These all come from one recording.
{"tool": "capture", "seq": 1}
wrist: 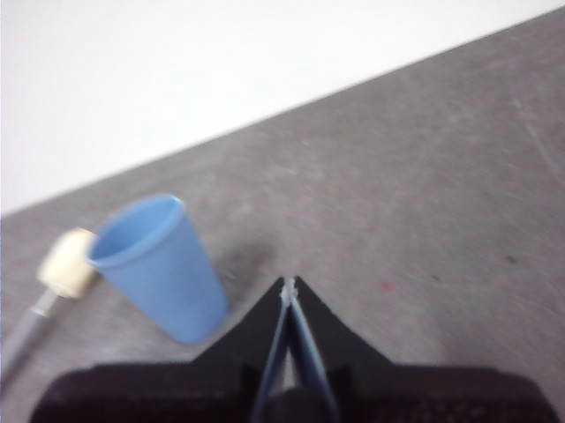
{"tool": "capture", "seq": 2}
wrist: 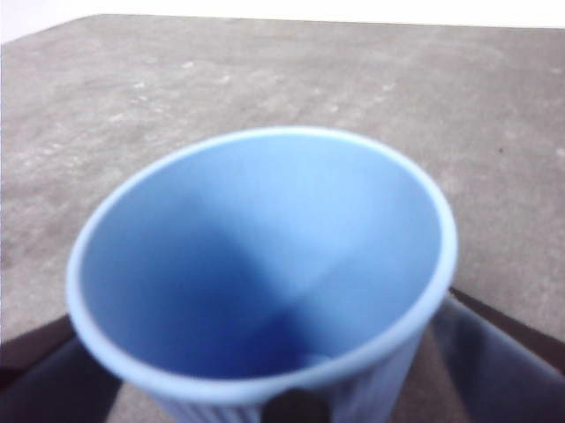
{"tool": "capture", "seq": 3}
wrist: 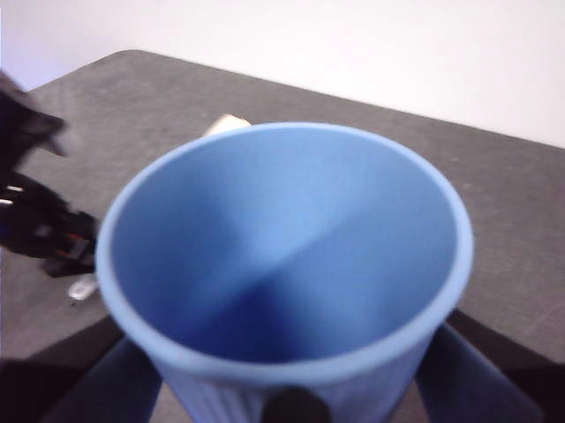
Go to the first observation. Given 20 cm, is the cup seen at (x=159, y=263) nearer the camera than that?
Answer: no
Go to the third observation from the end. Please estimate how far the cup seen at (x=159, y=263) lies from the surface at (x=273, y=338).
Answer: around 22.1 cm
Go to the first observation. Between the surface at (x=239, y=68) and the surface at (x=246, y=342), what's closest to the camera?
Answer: the surface at (x=246, y=342)
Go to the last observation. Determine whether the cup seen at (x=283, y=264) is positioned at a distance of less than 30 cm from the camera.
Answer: yes
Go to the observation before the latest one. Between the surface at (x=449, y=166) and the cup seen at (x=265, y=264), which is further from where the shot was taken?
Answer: the surface at (x=449, y=166)
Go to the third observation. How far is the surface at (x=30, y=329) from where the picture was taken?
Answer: around 41.9 cm
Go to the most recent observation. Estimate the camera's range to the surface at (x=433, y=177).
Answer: around 9.1 cm
